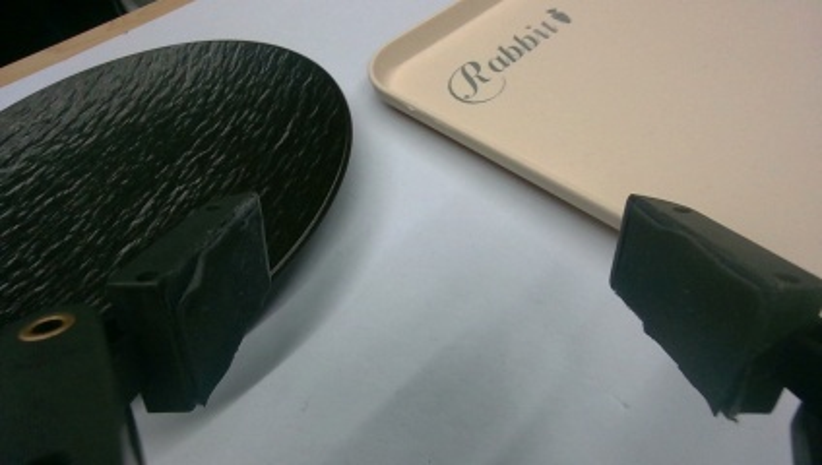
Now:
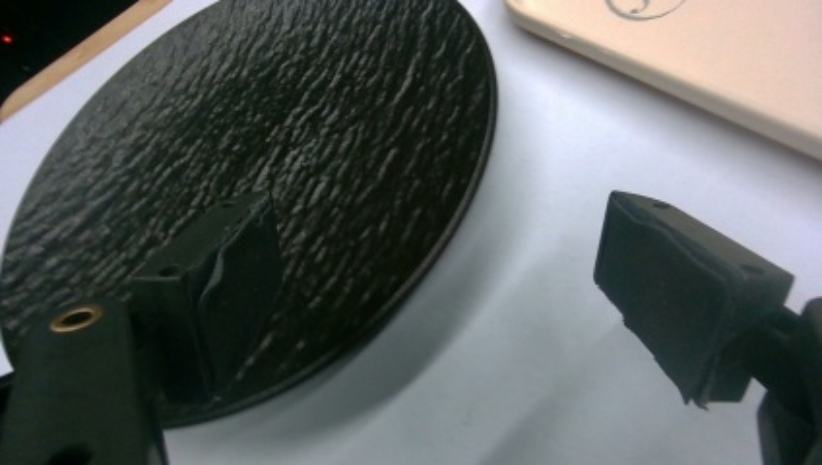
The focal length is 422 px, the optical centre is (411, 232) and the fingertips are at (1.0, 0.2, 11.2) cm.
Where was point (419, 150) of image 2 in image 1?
[287, 187]
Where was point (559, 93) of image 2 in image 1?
[408, 153]
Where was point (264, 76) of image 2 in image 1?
[161, 123]
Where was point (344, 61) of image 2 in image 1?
[236, 115]
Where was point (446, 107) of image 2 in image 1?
[312, 154]
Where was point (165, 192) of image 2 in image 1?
[43, 219]
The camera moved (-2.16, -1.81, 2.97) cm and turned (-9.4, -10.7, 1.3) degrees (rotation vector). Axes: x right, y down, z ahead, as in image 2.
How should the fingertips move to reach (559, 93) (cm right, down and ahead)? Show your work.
Same point in image 1: (408, 153)
Lens distortion: small
Corrected for the turn = (408, 153) rotated by (9.4, 10.7, -1.3) degrees = (487, 75)
Disparity in x = 487 - 559 = -72 px
Pixels from centre = 487 - 411 = 76 px
Depth = (focal length * move right - pixels from centre * move ahead) / disparity = (422 * (-2.16) - 76 * 2.97) / (-72) = (-911.52 - 225.72) / (-72) = -1137.24 / (-72) = 15.8 cm
Right of the camera = (x - centre x) * depth / focal length = (559 - 411) * 15.8 / 422 = 5.5 cm
Down from the camera = (y - centre y) * depth / focal length = (93 - 232) * 15.8 / 422 = -5.2 cm
From the fingertips = (right, down, depth) - fingertips = (5.5, -5.2, 15.8) - (1.0, 0.2, 11.2) = (4.5, -5.4, 4.6) cm
Between the fingers? no
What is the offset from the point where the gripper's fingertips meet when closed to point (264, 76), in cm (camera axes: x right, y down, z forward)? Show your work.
Same point in image 1: (161, 123)
Lens distortion: small, but the shift is too small to rely on once the turn is undone
Estimated depth ~ 21.1 cm
Right of the camera = (x - centre x) * depth / focal length = (264 - 411) * 21.1 / 422 = -7.4 cm
Down from the camera = (y - centre y) * depth / focal length = (76 - 232) * 21.1 / 422 = -7.8 cm
From the fingertips = (right, down, depth) - fingertips = (-7.4, -7.8, 21.1) - (1.0, 0.2, 11.2) = (-8.4, -8.0, 9.9) cm
Between the fingers? no
